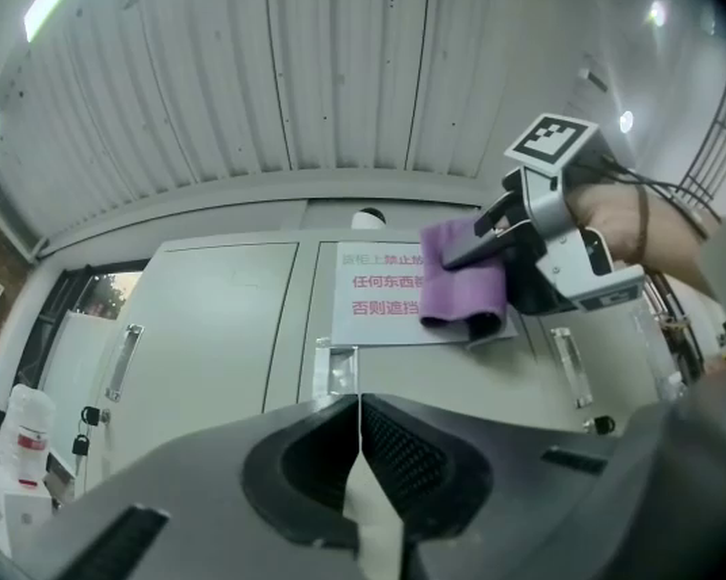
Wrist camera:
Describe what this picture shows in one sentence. A hand-held gripper with a black-and-white marker holds a purple cloth against a white sign with Chinese text on a pale metal cabinet, while the jaws of another gripper fill the foreground.
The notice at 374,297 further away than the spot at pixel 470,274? Yes.
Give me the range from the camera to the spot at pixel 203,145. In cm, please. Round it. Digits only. 92
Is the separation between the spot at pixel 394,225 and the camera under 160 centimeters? Yes.
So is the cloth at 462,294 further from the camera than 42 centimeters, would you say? No.
